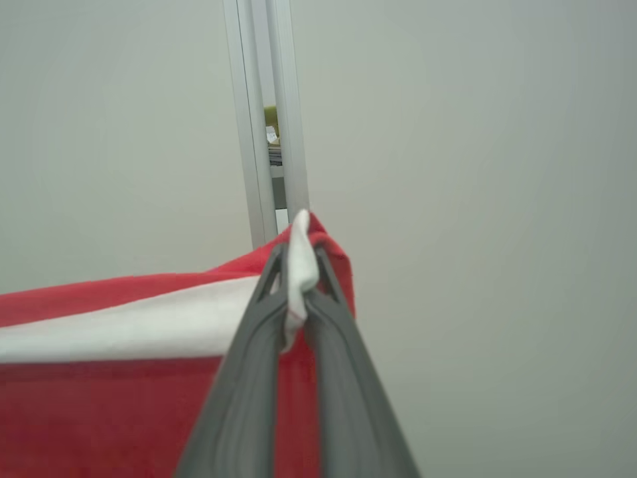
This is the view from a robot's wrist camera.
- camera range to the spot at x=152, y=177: 17.6 inches
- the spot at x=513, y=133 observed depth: 16.6 inches
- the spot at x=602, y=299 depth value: 17.4 inches
